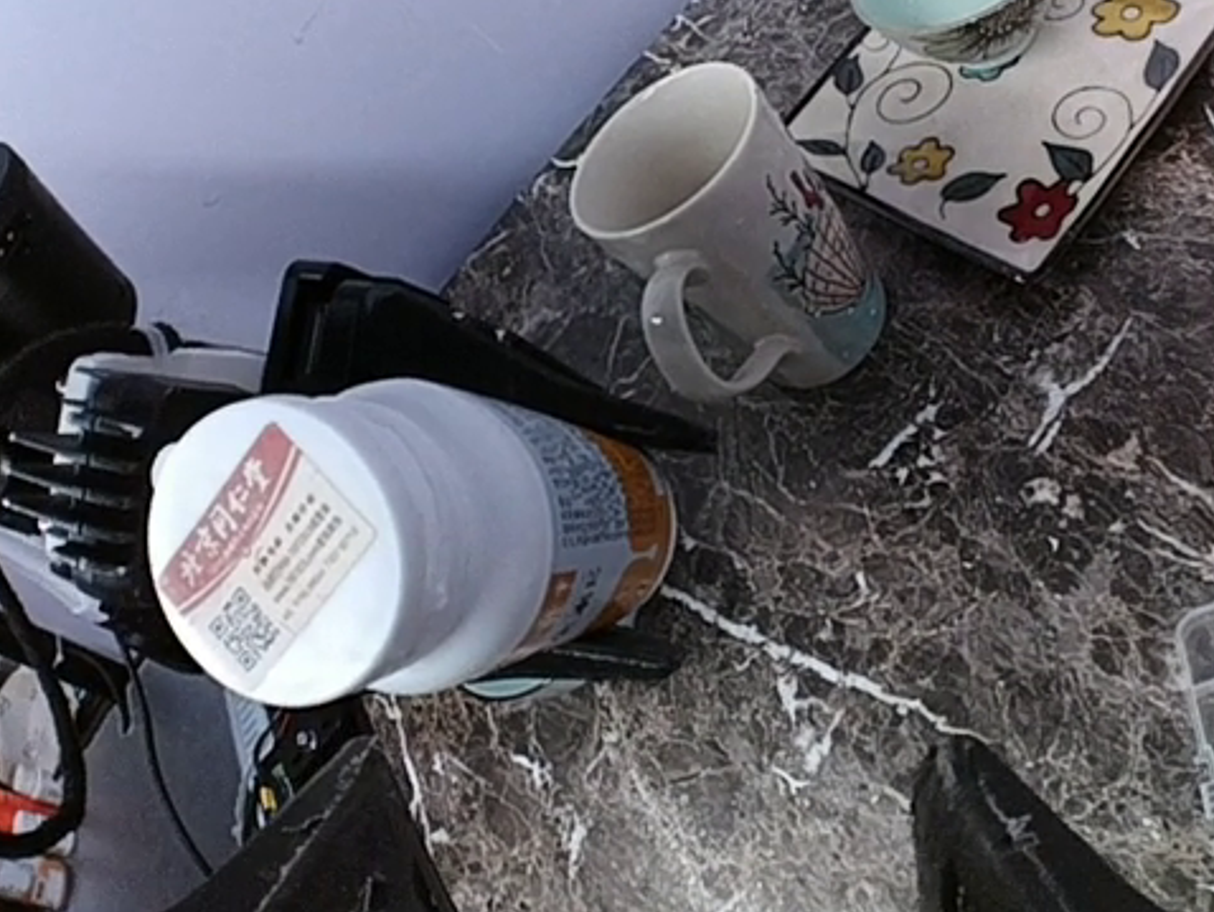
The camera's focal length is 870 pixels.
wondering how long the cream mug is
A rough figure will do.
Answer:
0.15 meters
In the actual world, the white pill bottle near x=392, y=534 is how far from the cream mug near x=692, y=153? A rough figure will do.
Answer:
0.31 meters
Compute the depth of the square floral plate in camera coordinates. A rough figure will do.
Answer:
0.40 meters
